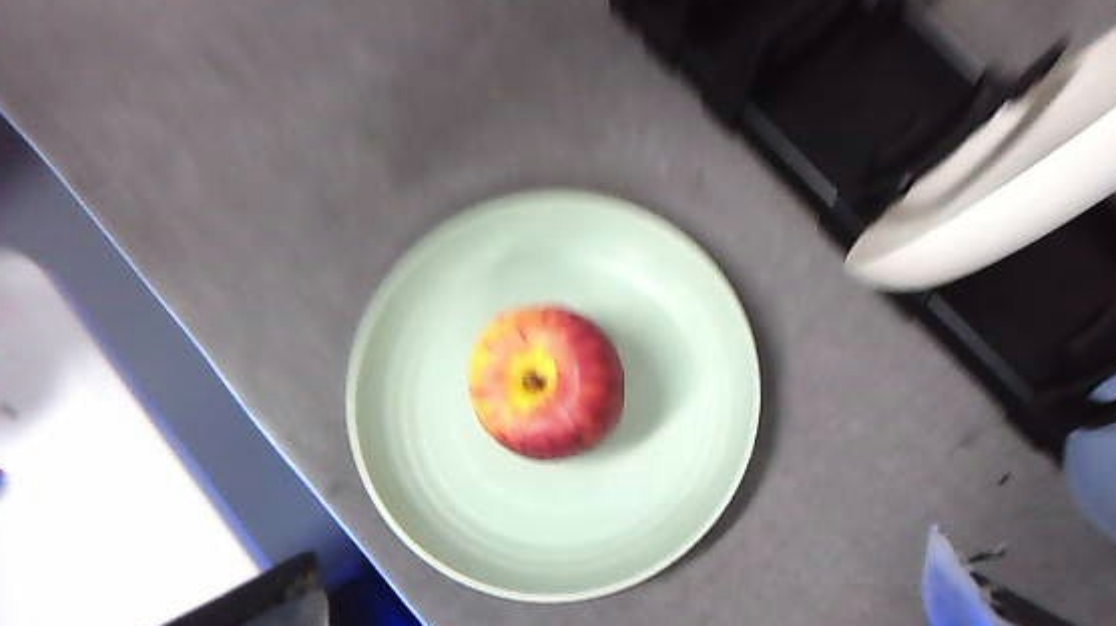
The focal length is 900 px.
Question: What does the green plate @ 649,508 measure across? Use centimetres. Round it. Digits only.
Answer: 20

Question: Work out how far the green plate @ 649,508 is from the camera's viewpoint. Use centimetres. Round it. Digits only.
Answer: 43

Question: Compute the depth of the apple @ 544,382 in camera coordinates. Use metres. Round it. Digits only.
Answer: 0.39

